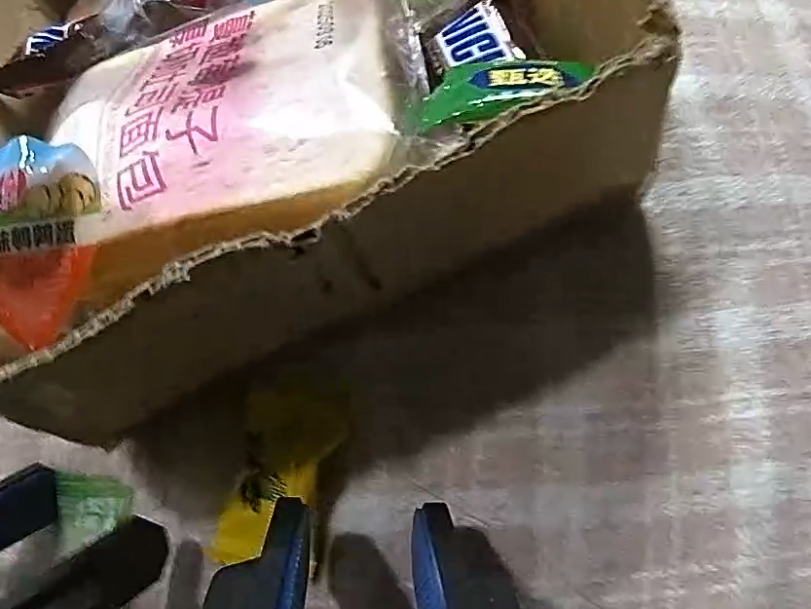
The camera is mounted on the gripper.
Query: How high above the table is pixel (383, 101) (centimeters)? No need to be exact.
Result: ~4 cm
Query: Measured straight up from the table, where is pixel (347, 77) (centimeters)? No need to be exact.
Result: ~4 cm
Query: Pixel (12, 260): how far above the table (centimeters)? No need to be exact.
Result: ~6 cm
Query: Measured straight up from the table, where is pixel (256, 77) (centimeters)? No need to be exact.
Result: ~4 cm
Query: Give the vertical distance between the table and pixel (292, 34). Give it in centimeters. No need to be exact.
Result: ~4 cm
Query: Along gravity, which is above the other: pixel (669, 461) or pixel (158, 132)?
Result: pixel (158, 132)
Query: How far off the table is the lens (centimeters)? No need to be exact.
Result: ~14 cm
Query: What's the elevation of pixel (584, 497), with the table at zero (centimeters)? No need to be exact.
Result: ~0 cm
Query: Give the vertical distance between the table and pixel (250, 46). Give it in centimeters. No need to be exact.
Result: ~4 cm
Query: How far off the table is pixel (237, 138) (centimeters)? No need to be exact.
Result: ~5 cm
